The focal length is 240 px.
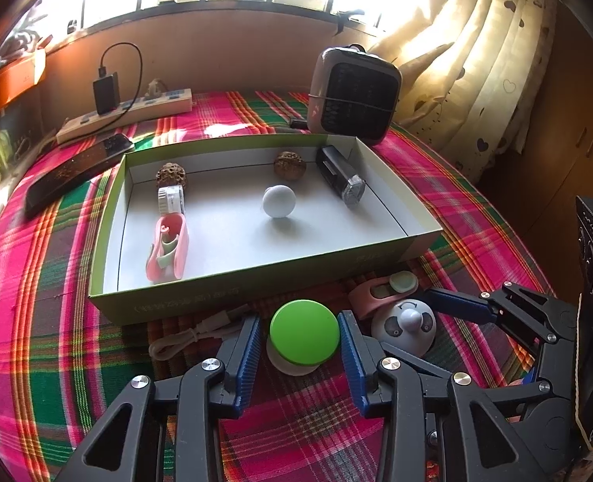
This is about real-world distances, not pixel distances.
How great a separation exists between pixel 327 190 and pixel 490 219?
27.1 cm

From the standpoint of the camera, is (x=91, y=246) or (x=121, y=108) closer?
(x=91, y=246)

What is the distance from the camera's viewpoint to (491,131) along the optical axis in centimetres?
57.5

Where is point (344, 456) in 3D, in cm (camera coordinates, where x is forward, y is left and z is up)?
(8.9, -2.5, -11.3)

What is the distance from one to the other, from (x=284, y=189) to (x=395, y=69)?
236mm

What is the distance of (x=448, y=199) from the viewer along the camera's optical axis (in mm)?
284

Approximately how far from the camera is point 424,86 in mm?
517

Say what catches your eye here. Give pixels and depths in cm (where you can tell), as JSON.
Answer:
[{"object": "coiled cable", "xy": [189, 335]}, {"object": "tablecloth", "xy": [299, 430], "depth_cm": 9.8}, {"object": "green-topped disc", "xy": [304, 337], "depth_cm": 10.3}, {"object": "box", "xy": [236, 285], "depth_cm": 12.1}]

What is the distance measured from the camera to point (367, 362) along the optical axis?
0.076 m

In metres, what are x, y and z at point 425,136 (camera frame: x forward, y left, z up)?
(0.633, -0.400, 0.332)

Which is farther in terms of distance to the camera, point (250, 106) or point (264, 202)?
point (250, 106)

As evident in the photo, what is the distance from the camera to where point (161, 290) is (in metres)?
0.101

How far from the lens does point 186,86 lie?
40.6cm

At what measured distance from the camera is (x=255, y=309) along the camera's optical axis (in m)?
0.140

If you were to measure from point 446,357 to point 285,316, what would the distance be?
126mm

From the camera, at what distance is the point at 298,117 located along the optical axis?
1.204ft

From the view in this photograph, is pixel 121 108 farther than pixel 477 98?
No

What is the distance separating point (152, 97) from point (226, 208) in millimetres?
310
